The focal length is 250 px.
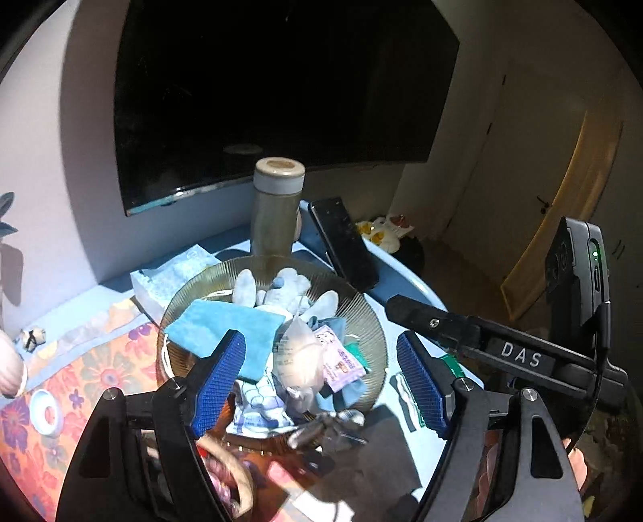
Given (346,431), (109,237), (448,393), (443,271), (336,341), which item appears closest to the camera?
(448,393)

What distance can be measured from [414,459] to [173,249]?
1.747ft

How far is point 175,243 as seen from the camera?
0.420 m

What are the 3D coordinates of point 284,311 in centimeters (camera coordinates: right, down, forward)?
(-4.5, 5.5, 31.0)

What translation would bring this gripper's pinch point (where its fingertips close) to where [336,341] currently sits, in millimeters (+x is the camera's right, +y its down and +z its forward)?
(19, 49, 139)

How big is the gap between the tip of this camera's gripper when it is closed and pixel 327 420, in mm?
130

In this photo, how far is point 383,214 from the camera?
1.113 metres

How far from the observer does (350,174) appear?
0.715 meters

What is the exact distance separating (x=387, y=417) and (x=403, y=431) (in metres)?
0.031

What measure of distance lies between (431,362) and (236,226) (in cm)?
51.0

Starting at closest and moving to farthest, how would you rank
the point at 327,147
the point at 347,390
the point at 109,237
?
the point at 347,390 → the point at 109,237 → the point at 327,147

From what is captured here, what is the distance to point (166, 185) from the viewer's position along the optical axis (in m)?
0.251

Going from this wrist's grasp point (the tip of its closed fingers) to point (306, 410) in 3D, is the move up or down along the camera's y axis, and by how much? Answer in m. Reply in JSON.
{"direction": "down", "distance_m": 0.108}

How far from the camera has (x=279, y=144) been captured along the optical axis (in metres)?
0.345

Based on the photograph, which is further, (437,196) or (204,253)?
(437,196)

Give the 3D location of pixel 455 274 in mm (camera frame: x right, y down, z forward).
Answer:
(1240, 55, 2005)

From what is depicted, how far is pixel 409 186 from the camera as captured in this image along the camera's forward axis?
3.949 feet

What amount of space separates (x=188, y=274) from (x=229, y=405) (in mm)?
181

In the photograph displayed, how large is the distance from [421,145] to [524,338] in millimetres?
819

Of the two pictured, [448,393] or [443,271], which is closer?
[448,393]

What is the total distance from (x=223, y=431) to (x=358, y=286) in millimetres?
270

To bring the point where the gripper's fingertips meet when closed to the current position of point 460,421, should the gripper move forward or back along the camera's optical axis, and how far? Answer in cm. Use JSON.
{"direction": "back", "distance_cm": 7.5}

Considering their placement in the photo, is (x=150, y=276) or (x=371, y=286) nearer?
(x=150, y=276)

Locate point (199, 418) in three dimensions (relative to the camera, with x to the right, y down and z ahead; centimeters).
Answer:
(-3.9, 4.9, 6.3)

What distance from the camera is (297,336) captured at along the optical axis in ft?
0.762

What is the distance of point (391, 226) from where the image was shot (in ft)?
3.376

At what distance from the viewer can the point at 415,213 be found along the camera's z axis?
1584 mm
